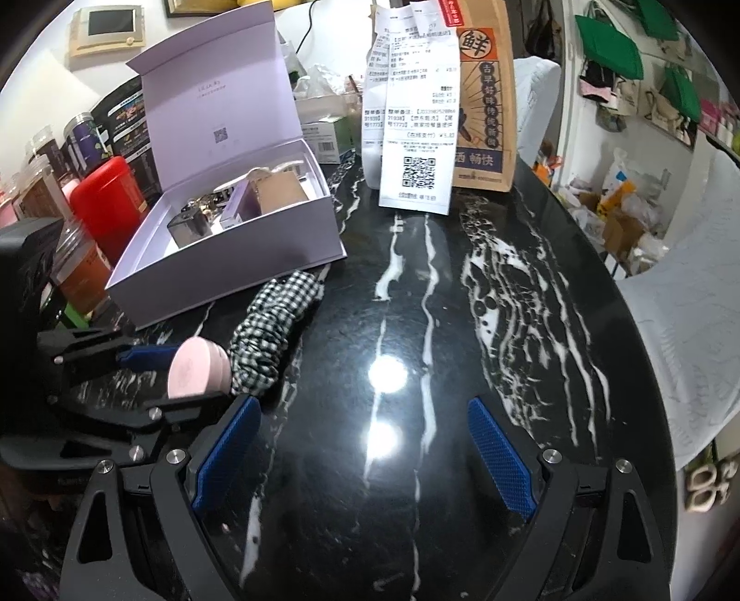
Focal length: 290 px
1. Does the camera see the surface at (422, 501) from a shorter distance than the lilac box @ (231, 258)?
yes
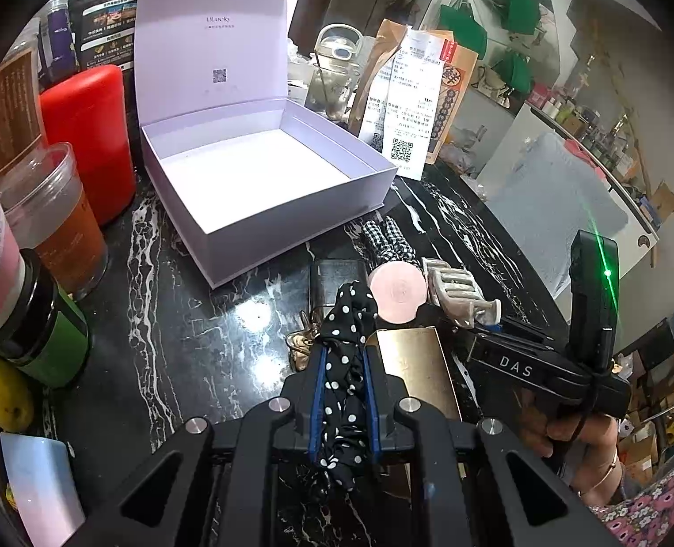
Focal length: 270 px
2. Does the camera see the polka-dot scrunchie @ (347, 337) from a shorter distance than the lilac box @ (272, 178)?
yes
